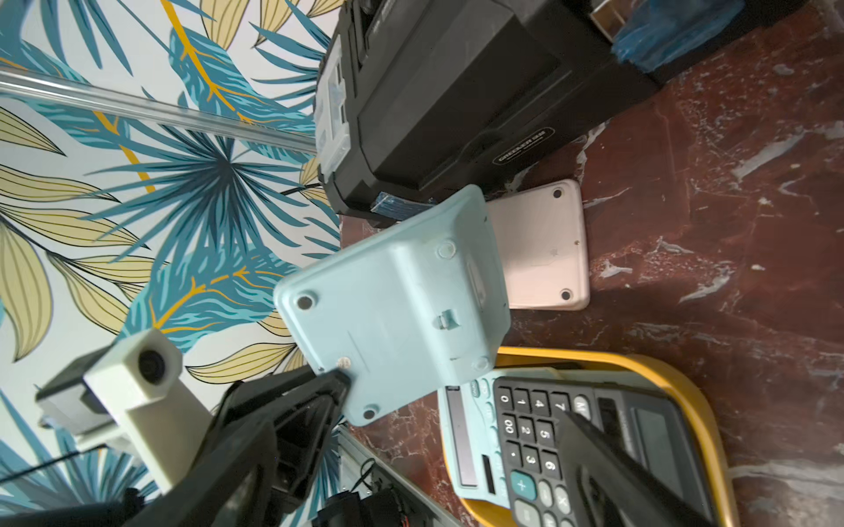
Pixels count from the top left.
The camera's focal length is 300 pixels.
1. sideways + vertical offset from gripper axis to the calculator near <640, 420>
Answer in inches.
Go 5.6 in right and 3.3 in down.
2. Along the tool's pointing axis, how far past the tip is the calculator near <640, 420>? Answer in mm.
Looks like 65 mm.
